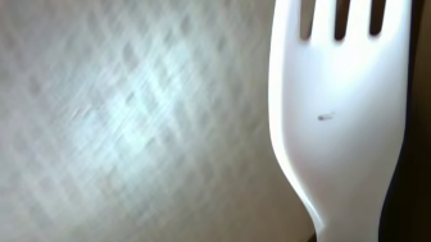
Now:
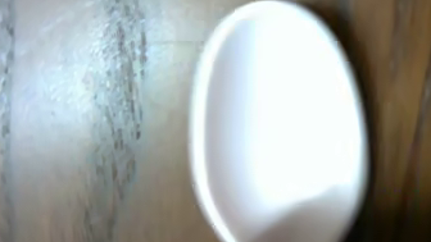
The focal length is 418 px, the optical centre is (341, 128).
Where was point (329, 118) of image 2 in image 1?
out of view
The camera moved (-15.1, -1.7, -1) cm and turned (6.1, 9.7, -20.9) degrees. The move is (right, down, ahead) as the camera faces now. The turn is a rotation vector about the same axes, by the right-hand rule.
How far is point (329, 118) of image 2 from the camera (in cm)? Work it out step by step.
In image 1: out of view, so can't triangulate
Depth ≈ 8.0 cm
